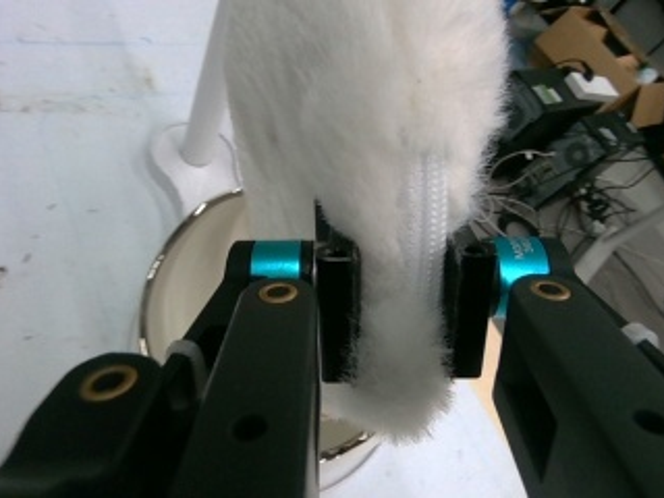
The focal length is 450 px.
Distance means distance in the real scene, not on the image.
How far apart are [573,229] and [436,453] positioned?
5.189 ft

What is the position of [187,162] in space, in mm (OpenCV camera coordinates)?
(-96, -58, 305)

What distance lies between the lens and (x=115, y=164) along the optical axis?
0.30m

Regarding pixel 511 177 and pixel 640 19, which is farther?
pixel 640 19

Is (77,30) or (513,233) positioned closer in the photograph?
(77,30)

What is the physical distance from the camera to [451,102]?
9.2cm

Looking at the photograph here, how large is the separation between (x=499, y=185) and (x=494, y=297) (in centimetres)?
156.5

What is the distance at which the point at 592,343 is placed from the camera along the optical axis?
0.06m

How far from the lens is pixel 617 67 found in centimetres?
183.4

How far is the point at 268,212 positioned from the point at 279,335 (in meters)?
0.06

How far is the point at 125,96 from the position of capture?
0.33 m

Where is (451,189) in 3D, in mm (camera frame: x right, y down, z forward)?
(25, -12, 94)

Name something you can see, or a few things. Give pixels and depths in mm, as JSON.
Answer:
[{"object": "fur", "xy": [370, 125], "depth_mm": 91}]

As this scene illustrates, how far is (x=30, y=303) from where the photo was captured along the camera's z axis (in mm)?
239

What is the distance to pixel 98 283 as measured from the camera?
0.26m

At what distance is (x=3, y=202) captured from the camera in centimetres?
26.0

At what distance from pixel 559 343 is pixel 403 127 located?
0.167 feet

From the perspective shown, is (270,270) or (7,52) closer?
(270,270)
